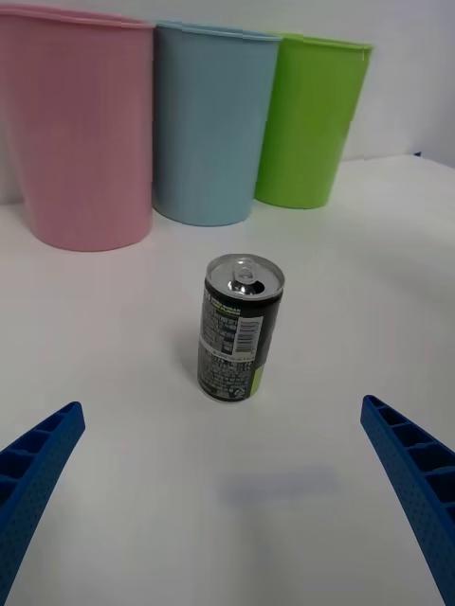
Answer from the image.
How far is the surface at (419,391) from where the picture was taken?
The camera is 31.5 centimeters from the surface at (419,391).
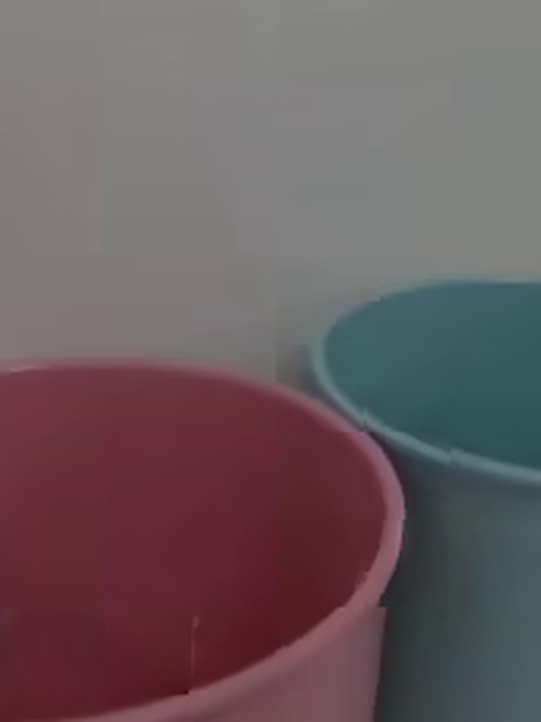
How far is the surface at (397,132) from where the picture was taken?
The camera is 40.1 centimeters from the surface at (397,132).
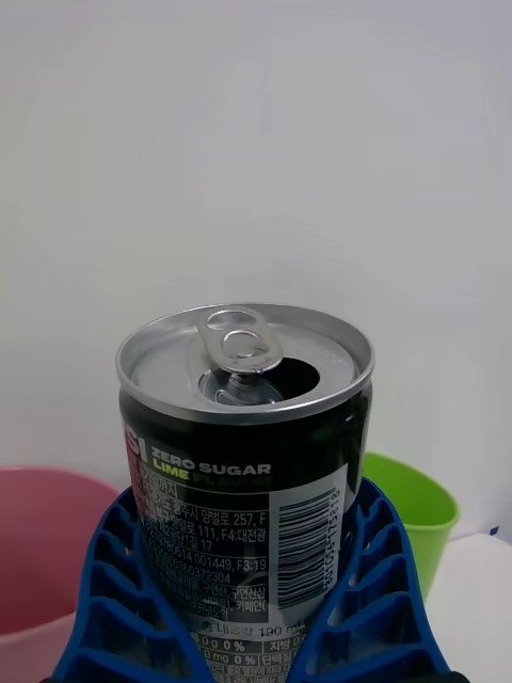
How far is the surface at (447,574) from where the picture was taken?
The camera is 66.9 centimeters from the surface at (447,574).
